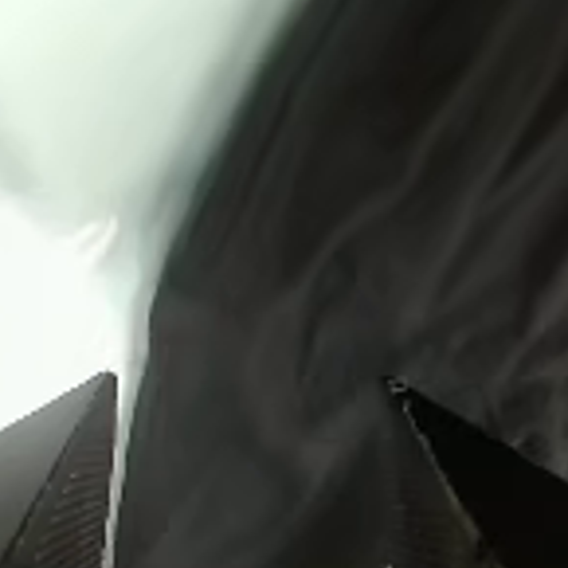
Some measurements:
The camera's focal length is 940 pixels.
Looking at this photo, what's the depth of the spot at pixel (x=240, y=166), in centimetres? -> 21.2 centimetres.
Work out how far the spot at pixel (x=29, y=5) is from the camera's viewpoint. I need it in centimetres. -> 15.3 centimetres.
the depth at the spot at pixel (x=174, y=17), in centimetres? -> 17.2 centimetres.
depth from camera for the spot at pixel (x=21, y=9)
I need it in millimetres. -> 152 millimetres.
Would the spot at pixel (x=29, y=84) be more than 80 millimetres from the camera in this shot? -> Yes.
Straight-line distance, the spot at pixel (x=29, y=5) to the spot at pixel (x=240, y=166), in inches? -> 2.7 inches.
